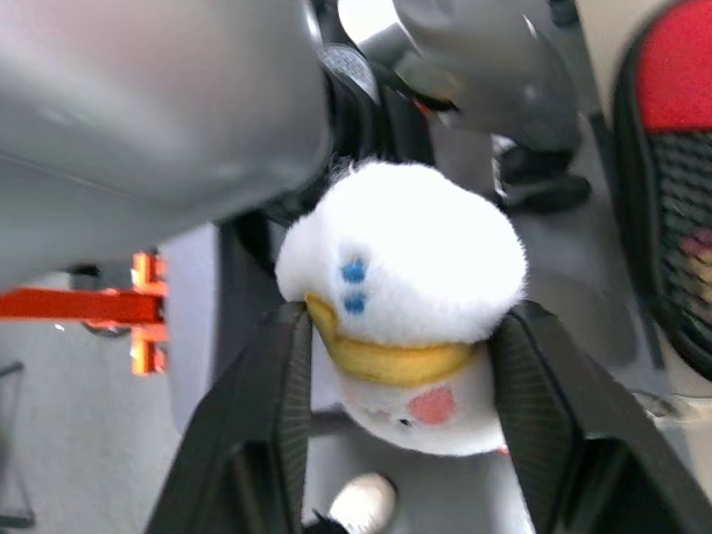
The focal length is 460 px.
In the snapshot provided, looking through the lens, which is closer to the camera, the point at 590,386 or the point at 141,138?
the point at 590,386

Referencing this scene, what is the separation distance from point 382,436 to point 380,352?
0.078 feet

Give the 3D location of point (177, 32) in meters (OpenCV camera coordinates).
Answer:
(-0.042, -0.056, 0.108)

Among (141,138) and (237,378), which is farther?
(141,138)

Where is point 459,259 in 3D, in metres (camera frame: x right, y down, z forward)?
(0.018, -0.001, 0.081)

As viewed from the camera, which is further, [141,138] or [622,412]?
[141,138]

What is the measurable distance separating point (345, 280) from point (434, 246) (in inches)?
0.67

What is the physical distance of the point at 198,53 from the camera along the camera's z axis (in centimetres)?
11.5

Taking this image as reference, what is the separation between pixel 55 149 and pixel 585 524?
11.9cm

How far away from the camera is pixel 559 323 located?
78 millimetres

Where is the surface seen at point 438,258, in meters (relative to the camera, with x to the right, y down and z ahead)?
(0.015, -0.002, 0.082)

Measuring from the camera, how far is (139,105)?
0.345ft

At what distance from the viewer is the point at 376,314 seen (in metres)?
0.08

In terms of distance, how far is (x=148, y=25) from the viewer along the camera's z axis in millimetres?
101

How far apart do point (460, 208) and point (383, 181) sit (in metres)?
0.01

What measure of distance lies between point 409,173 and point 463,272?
23mm

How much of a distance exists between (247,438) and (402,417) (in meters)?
0.04

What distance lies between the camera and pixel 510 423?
0.257ft

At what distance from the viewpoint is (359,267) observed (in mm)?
83

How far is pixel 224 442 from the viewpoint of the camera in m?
0.06

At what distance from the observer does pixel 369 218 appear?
3.29 inches
